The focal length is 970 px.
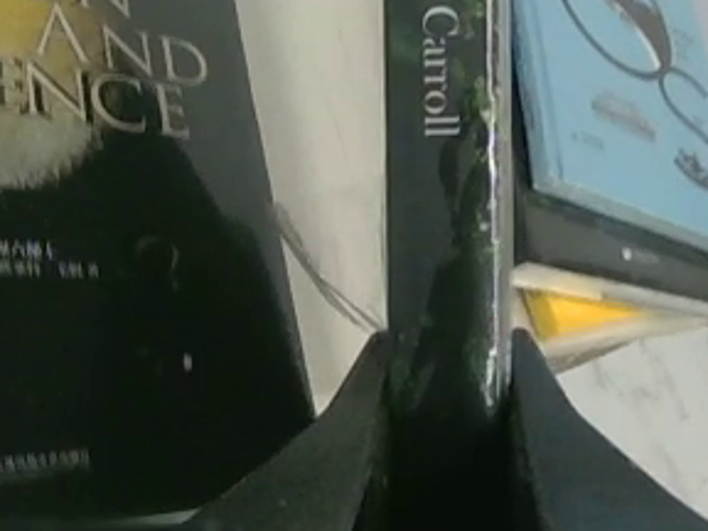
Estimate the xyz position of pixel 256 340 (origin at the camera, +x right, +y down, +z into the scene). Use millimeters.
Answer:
(-24, 19, 254)

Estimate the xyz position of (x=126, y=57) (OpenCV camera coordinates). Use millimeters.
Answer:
(-60, -55, 260)

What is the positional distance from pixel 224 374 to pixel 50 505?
2.06 inches

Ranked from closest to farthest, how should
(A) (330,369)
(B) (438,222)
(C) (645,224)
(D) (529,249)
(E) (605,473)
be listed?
1. (E) (605,473)
2. (B) (438,222)
3. (A) (330,369)
4. (D) (529,249)
5. (C) (645,224)

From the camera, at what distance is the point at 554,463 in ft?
0.278

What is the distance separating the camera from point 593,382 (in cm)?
97.5

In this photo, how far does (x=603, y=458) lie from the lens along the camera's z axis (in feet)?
0.283

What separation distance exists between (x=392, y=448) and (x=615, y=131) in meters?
0.354

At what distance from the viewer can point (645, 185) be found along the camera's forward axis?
41.6 cm

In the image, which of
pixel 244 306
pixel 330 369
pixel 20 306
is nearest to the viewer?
pixel 20 306

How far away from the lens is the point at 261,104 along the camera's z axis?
37.2 centimetres

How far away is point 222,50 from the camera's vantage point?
11.11 inches

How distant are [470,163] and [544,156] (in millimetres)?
287

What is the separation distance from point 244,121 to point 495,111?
179 mm

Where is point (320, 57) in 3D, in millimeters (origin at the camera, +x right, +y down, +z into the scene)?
(-13, -87, 402)

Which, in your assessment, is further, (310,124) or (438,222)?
(310,124)

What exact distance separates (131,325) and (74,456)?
0.033m

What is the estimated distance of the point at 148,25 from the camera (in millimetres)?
268

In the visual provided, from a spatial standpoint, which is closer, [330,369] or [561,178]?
[330,369]

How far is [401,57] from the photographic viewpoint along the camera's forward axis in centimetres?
10.8

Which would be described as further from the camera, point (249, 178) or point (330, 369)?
point (330, 369)

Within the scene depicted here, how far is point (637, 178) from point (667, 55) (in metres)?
0.100

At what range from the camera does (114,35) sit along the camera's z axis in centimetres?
26.0
